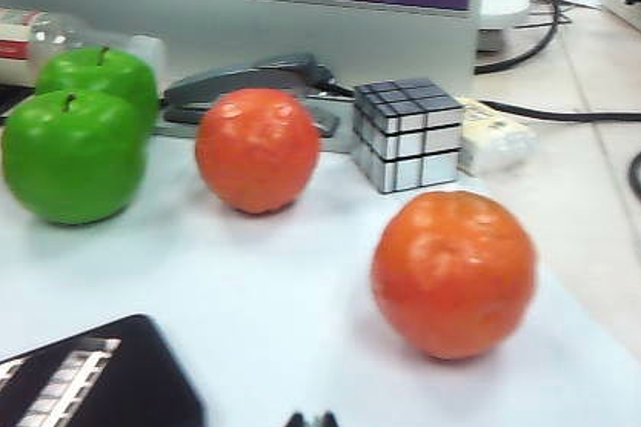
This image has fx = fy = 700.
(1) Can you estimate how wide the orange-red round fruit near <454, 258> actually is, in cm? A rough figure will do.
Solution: I'd estimate 7 cm.
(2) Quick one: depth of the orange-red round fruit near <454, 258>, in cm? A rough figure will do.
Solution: Its depth is about 30 cm.
